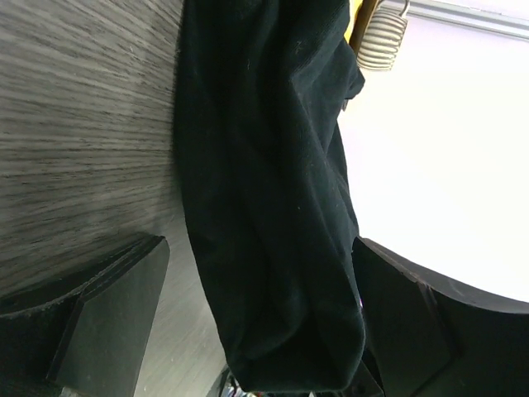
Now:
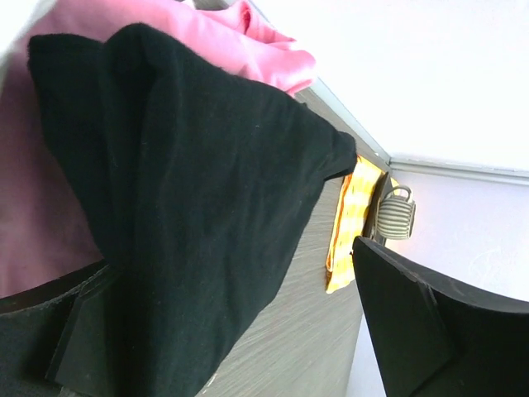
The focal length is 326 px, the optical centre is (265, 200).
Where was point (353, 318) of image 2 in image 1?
hidden
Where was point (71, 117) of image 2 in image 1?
moved
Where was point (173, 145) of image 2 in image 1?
moved
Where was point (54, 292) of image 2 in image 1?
on the gripper
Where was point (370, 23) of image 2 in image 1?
out of view
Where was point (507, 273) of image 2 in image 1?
[469, 132]
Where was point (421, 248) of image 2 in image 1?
[385, 104]
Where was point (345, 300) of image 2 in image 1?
hidden
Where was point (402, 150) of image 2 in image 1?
out of view
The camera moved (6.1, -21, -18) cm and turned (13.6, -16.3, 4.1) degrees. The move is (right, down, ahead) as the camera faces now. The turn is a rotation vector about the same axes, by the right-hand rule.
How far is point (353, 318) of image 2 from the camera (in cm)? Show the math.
Match in image 1: hidden, so can't triangulate
Estimated depth ≈ 80.6 cm
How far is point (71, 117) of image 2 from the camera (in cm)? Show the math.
Match in image 1: it moved, so can't triangulate
Estimated depth ≈ 11.3 cm
